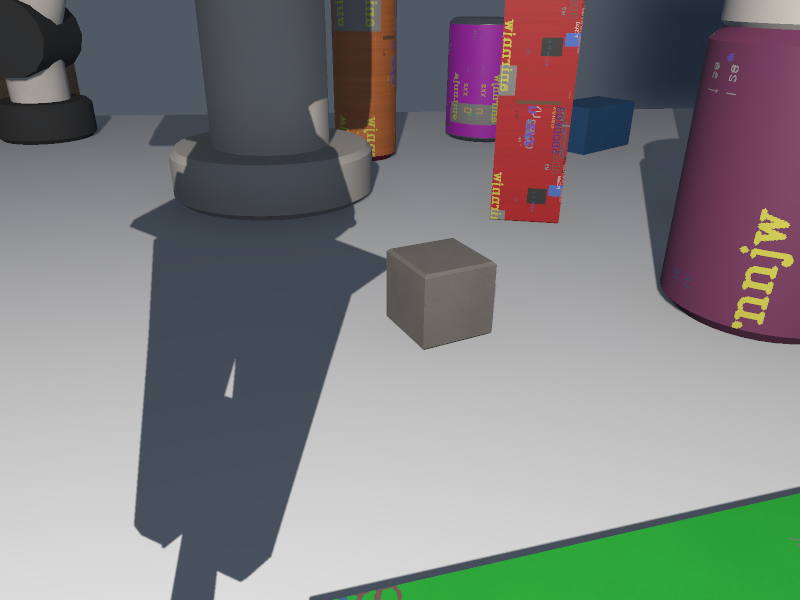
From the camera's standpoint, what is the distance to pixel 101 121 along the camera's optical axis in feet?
2.317

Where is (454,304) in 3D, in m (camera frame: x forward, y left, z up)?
(0.258, -0.022, -0.002)

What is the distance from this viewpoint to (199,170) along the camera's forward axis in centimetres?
39.8

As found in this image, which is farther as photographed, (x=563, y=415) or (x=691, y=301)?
(x=691, y=301)

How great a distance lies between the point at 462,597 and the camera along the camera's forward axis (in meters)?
0.143

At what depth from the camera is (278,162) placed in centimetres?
39.9

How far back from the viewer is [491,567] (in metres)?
0.151

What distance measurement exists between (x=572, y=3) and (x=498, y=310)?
7.24 inches

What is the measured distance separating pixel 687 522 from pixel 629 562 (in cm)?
2.3

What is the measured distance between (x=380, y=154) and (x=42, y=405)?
37.8cm

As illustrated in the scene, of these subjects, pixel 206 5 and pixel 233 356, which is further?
pixel 206 5

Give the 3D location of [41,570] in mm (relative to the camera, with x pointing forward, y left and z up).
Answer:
(160, 89, -67)

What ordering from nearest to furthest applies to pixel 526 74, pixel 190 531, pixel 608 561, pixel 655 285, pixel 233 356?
pixel 608 561 → pixel 190 531 → pixel 233 356 → pixel 655 285 → pixel 526 74

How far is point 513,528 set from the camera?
175 mm

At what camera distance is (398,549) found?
0.550 ft

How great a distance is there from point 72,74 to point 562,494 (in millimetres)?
3176

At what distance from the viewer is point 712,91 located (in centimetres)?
25.5
